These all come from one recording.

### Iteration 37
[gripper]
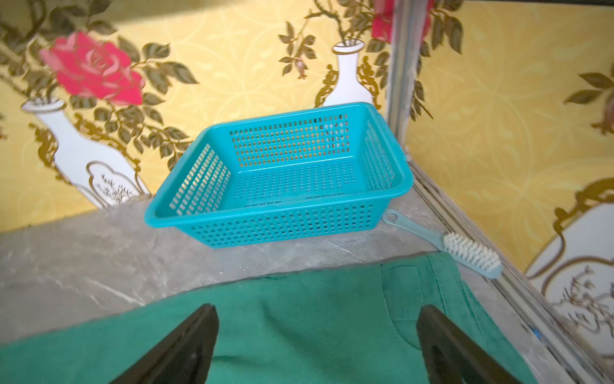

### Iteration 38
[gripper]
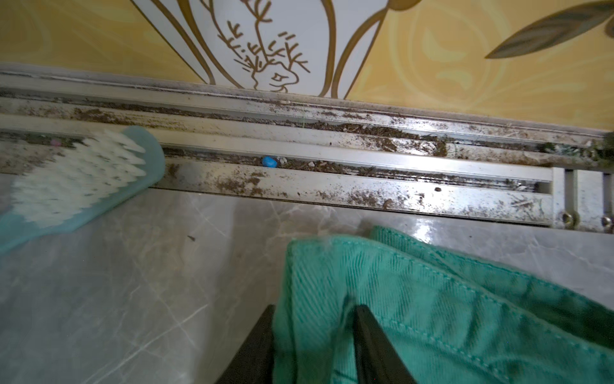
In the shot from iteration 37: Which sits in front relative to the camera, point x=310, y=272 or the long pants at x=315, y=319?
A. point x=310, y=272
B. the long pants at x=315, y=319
B
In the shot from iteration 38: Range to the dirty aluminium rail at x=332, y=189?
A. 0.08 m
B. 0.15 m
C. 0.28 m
B
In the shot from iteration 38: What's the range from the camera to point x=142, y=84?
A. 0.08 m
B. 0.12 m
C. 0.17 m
C
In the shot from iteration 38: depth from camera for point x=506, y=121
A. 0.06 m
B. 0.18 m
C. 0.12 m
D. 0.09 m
B
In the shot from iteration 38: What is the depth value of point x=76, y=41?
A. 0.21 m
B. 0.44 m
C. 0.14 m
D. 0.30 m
C
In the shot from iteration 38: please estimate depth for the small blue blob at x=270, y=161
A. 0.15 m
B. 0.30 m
A
